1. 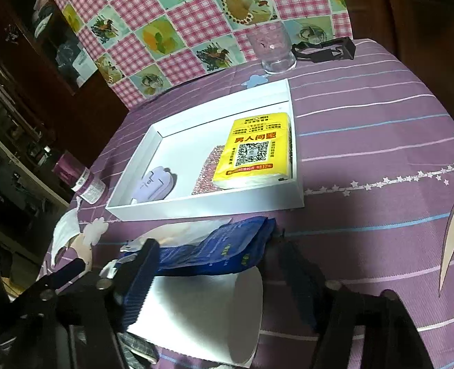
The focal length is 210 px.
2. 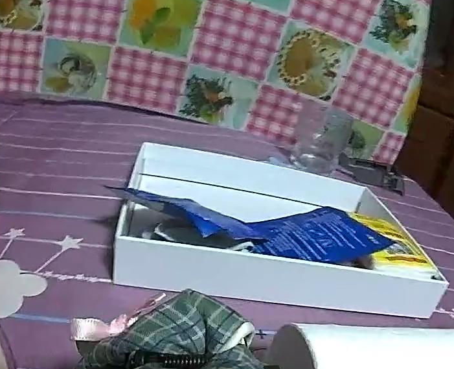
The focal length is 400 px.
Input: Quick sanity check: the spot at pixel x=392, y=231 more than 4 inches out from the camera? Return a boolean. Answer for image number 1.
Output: true
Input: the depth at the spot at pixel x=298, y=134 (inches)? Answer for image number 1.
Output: ~10 inches
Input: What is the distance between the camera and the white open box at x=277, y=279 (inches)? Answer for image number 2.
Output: ~11 inches
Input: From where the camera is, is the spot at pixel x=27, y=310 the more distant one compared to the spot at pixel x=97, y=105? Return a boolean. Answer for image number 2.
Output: false
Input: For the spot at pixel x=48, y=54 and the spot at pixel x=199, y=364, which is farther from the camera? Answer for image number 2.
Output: the spot at pixel x=48, y=54
